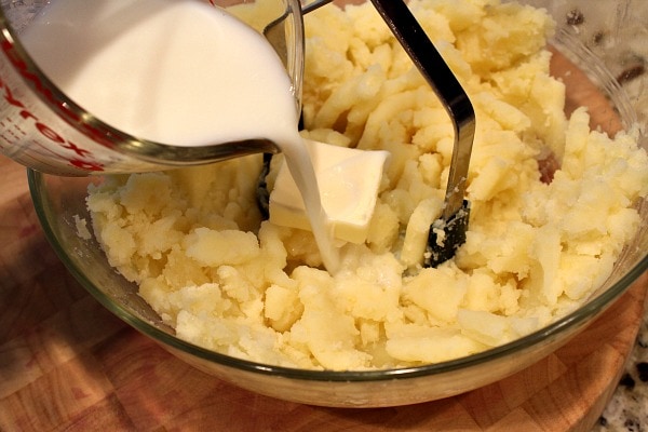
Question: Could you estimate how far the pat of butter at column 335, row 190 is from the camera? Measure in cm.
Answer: Approximately 41.5 cm

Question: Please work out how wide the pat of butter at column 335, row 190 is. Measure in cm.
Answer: Approximately 4.1 cm

